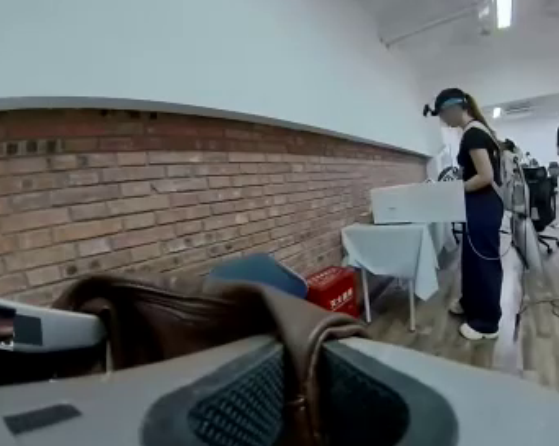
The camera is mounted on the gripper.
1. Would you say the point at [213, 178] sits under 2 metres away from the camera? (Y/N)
Y
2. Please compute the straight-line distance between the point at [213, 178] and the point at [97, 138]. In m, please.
0.495 metres
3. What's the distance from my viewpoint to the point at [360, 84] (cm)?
188.1 centimetres
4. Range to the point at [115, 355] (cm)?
17.2 centimetres
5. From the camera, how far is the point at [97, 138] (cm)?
75.9 centimetres
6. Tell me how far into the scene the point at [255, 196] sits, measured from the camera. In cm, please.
124.6 centimetres
